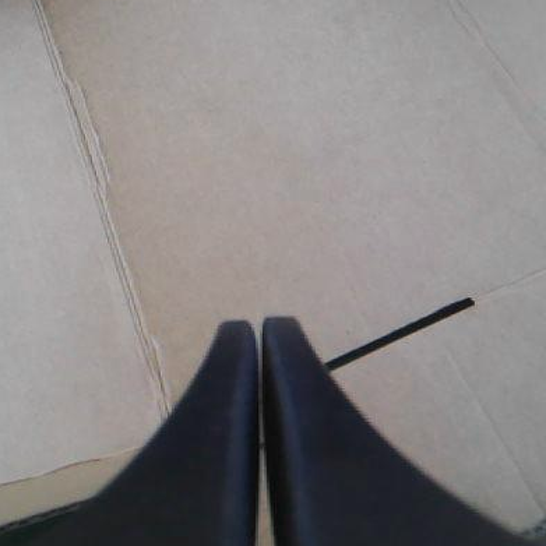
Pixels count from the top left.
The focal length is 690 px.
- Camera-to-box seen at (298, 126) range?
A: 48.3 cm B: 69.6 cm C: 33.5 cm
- C: 33.5 cm
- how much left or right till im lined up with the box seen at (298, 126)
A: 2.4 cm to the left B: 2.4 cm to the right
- B: 2.4 cm to the right
